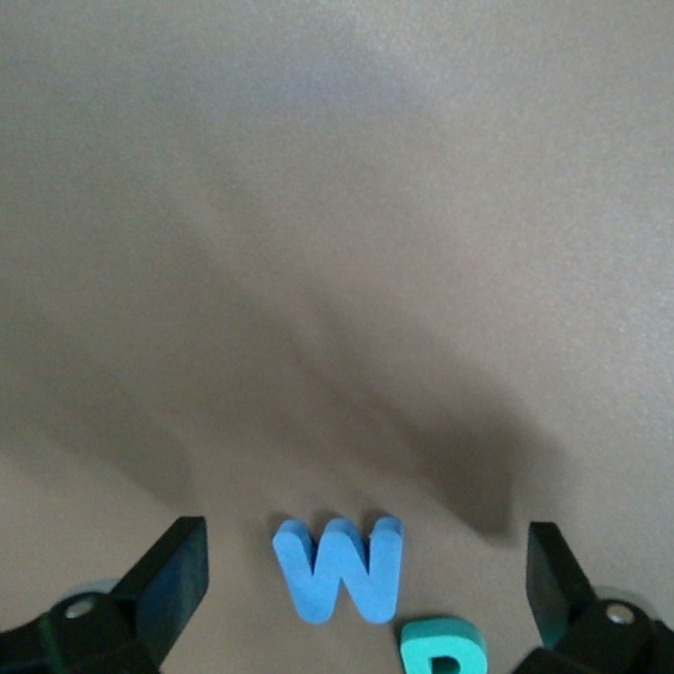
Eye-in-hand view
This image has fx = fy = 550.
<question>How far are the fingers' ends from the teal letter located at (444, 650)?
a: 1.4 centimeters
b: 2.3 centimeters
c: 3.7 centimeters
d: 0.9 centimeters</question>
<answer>c</answer>
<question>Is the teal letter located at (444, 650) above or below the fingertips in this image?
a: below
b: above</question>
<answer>a</answer>
